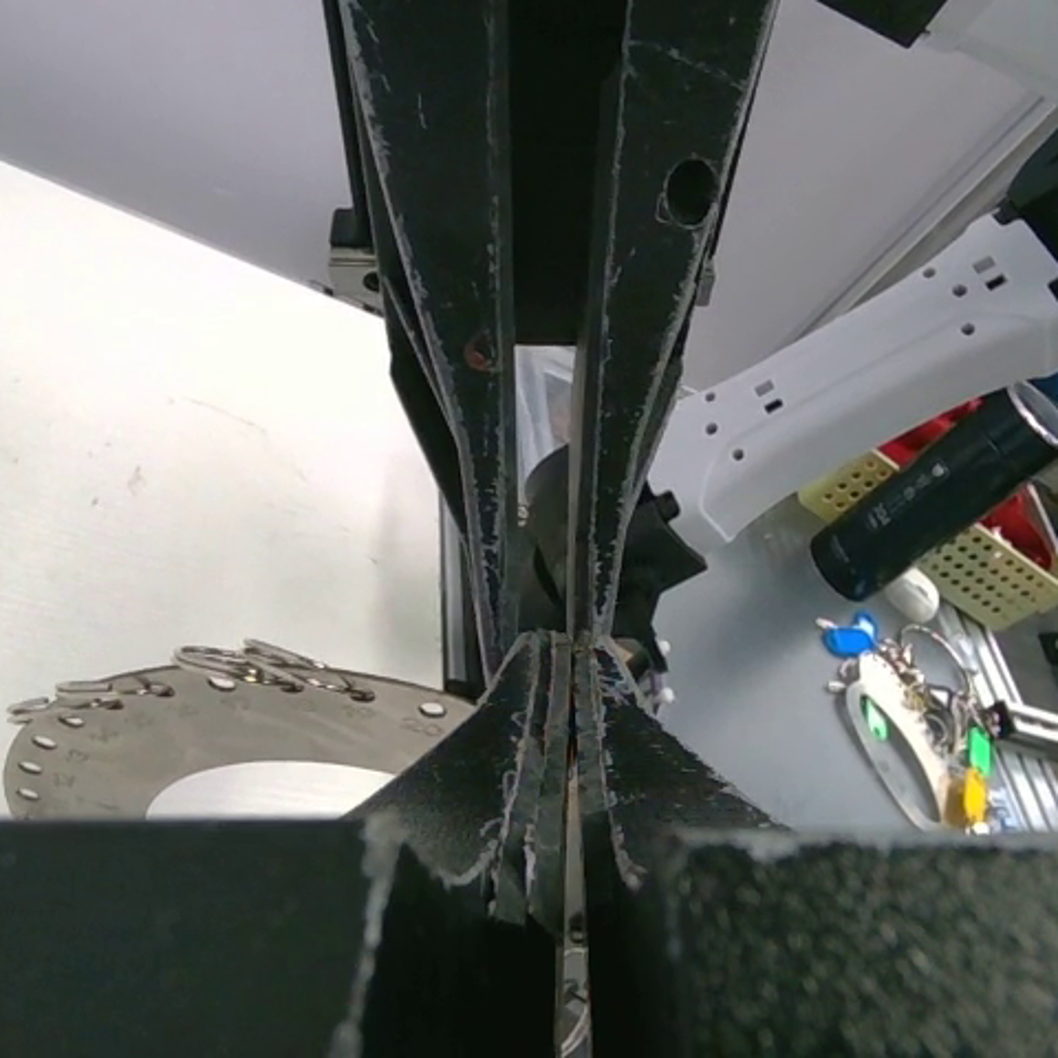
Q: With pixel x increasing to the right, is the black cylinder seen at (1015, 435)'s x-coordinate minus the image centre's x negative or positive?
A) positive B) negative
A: A
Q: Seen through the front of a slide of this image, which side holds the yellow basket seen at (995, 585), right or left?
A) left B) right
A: B
